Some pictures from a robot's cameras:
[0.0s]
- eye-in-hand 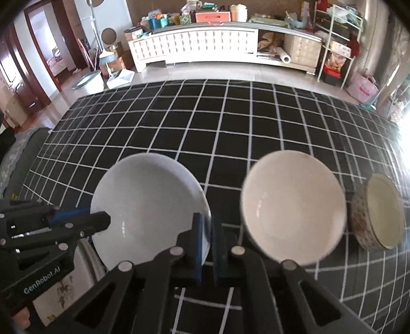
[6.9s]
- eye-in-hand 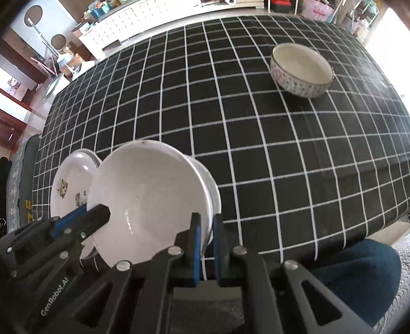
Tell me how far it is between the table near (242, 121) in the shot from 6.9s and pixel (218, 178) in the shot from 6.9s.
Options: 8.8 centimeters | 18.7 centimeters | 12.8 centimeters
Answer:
8.8 centimeters
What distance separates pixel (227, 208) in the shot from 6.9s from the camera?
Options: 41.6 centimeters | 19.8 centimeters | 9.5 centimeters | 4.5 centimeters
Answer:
19.8 centimeters
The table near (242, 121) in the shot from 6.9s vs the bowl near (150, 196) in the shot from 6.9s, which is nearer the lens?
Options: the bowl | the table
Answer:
the bowl
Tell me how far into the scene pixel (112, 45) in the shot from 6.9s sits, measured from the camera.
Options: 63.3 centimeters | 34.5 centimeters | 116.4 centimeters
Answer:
116.4 centimeters
